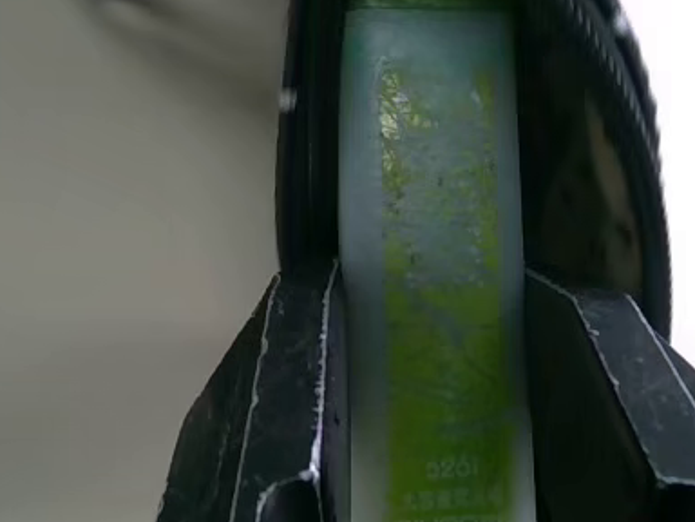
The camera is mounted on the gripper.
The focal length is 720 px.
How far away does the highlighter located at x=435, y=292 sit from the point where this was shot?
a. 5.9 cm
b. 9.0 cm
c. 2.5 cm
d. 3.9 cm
b. 9.0 cm

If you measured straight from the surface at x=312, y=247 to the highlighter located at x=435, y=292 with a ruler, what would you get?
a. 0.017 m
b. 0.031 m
a. 0.017 m

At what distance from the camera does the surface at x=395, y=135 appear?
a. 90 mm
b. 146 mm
a. 90 mm

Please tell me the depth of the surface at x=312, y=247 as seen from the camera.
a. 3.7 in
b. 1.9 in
a. 3.7 in

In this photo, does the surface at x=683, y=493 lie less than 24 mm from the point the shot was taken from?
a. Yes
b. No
b. No

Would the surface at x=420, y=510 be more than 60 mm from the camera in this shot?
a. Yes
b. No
a. Yes

